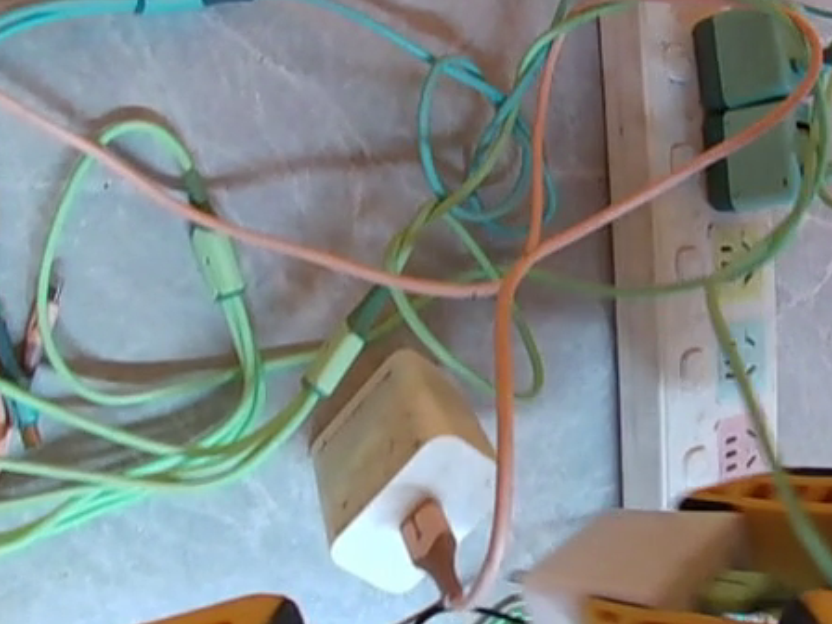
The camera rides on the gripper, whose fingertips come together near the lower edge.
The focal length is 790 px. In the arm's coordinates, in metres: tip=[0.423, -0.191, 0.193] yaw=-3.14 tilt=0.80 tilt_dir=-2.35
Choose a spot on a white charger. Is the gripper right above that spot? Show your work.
White charger: at (402, 467)
Spot straight below the gripper: (210, 408)
Error right in the image: about 0.038 m
Error up in the image: about -0.008 m
Image right, in the arm's axes = (cos(yaw), sin(yaw)) = (cos(-3.14), sin(-3.14)) = (-1.000, -0.002)
Image up, in the arm's axes = (-sin(yaw), cos(yaw)) = (0.002, -1.000)
Move = error right * image right + error up * image up = 0.038 * (-1.000, -0.002) + (-0.008) * (0.002, -1.000) = (-0.038, 0.008) m
Goal = tip + move = (0.423, -0.191) + (-0.038, 0.008) = (0.385, -0.183) m
Distance to move = sqrt((-0.038)^2 + 0.008^2) = 0.039 m
Lined up (within 0.02 m)? 0.039 >= 0.02, so no
